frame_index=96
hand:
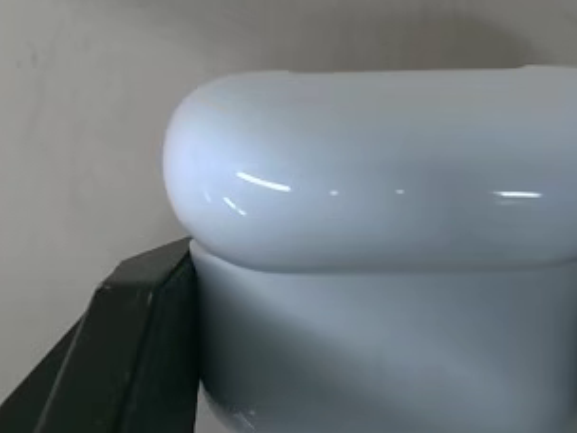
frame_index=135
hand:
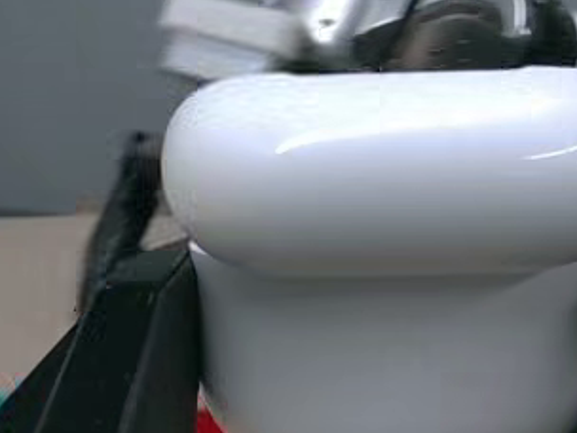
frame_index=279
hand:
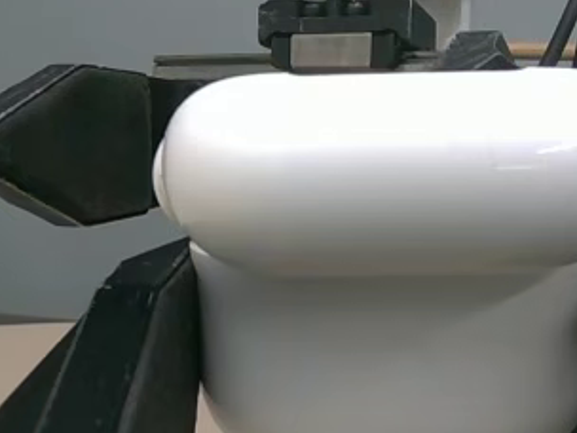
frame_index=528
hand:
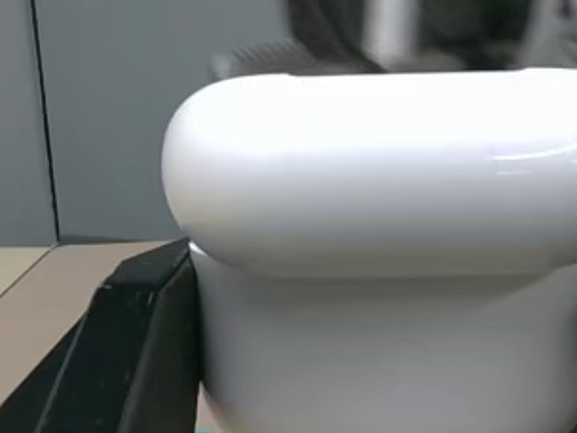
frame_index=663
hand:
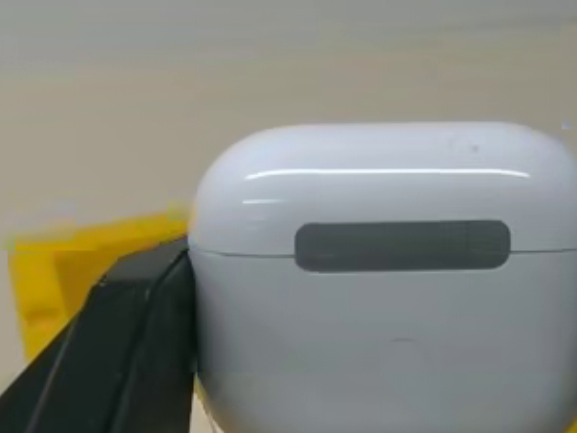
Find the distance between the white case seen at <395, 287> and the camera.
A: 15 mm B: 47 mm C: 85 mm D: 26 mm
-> C
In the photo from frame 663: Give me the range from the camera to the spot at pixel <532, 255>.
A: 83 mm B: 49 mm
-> A
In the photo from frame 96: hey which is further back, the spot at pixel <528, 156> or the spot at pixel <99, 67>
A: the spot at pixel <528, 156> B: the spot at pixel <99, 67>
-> B
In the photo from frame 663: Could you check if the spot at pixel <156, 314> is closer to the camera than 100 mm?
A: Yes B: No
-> A
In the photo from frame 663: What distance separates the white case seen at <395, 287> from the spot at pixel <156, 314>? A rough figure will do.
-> 27 mm
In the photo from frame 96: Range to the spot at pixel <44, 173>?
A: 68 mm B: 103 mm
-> B
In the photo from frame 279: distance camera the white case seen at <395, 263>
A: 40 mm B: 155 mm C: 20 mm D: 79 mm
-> D
